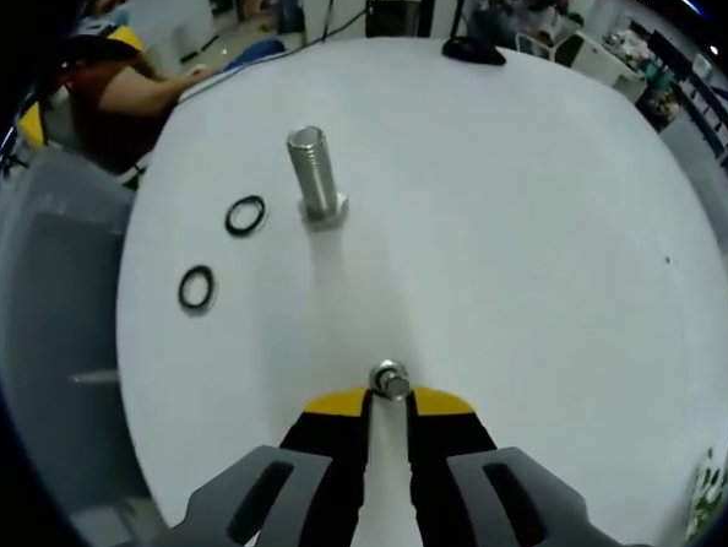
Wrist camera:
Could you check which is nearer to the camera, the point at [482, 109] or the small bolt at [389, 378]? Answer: small bolt at [389, 378]
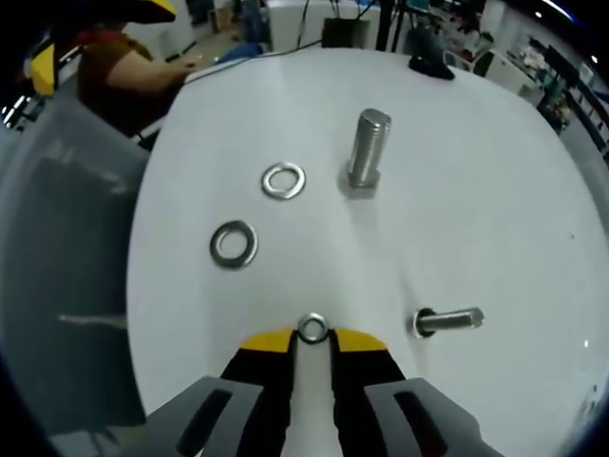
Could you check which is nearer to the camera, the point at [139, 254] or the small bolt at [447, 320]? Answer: small bolt at [447, 320]
